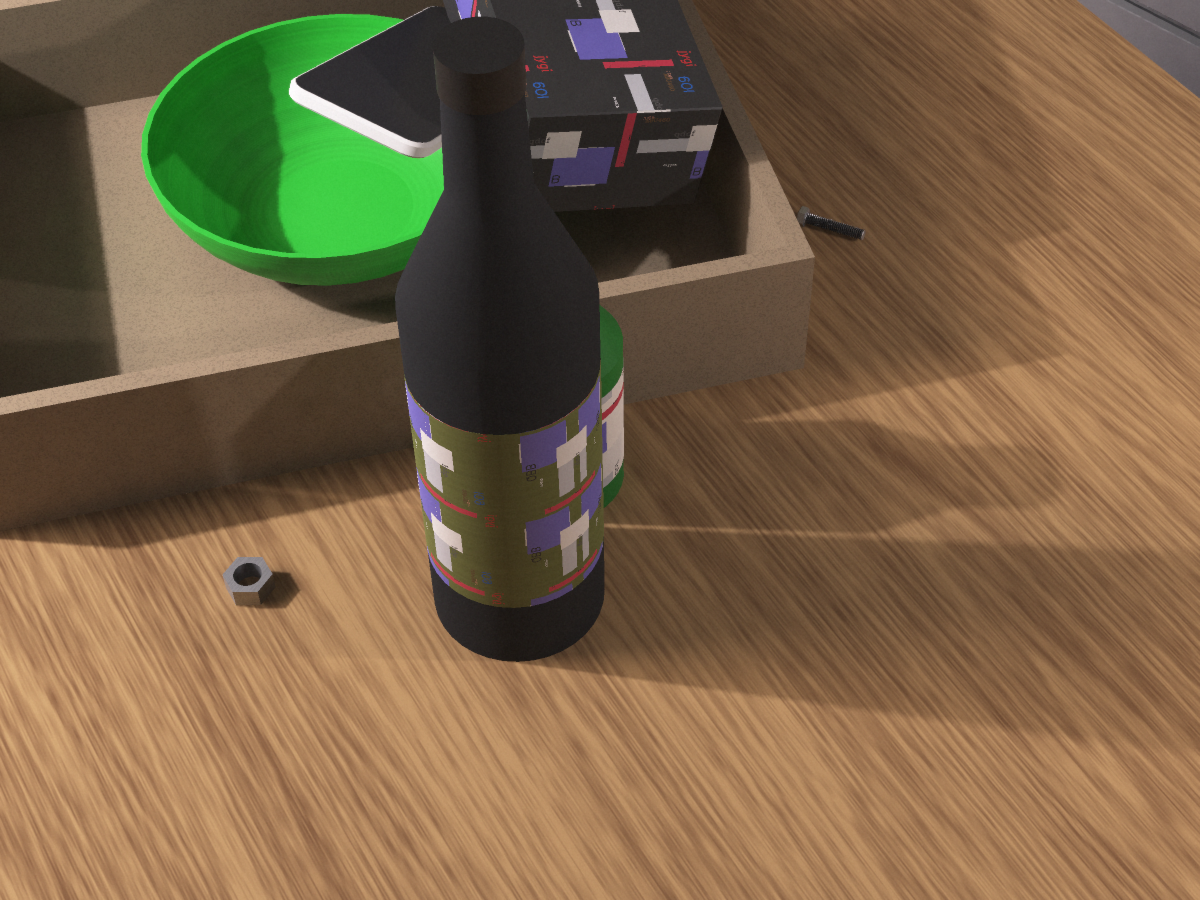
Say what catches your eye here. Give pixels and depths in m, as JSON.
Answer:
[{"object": "nut", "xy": [245, 571], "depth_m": 0.863}, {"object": "bowl", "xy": [284, 162], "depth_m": 1.035}]

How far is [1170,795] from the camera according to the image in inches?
31.07

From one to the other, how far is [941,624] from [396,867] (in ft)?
0.848

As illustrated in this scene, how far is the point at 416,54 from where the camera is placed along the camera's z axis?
38.07 inches

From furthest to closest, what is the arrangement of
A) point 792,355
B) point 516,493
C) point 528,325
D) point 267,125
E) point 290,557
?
point 267,125 → point 792,355 → point 290,557 → point 516,493 → point 528,325

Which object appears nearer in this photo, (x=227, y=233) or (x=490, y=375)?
(x=490, y=375)

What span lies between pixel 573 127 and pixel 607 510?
7.01 inches

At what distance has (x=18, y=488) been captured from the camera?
86.8 centimetres

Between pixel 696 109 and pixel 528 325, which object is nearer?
pixel 528 325

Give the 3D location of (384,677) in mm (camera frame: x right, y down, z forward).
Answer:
(-93, 98, 831)

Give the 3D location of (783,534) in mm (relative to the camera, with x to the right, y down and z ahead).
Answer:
(83, 38, 879)

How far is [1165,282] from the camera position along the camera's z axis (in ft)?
3.217

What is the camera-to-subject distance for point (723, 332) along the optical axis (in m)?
0.911

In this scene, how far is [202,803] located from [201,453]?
0.170m

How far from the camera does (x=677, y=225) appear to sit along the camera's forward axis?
1.008 m

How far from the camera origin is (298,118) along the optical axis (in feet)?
3.426

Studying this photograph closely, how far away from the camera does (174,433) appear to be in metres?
0.867

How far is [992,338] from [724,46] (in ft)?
0.863
